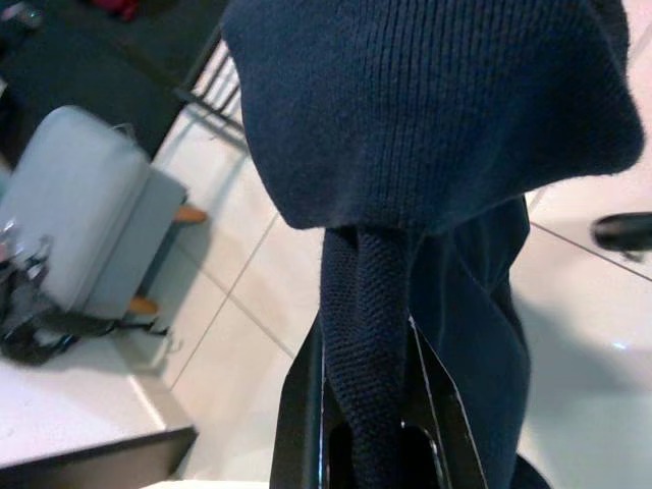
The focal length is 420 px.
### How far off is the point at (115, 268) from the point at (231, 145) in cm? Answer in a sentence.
Going straight from the point at (231, 145) to the point at (115, 268) covers 48.7 cm.

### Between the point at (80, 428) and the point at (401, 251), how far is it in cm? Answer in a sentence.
Between the point at (401, 251) and the point at (80, 428), the distance is 111.2 cm.

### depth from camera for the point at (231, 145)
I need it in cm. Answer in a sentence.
From the viewpoint of this photo, the point at (231, 145) is 126.6 cm away.

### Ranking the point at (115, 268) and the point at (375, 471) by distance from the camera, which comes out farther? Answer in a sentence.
As for the point at (115, 268) and the point at (375, 471), the farther away is the point at (115, 268).

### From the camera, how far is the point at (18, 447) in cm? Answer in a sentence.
Seen from the camera, the point at (18, 447) lies at a depth of 83.3 cm.

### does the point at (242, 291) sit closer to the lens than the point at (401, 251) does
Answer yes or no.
No.

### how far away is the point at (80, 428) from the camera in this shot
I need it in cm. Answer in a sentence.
The estimated depth of the point at (80, 428) from the camera is 92.8 cm.

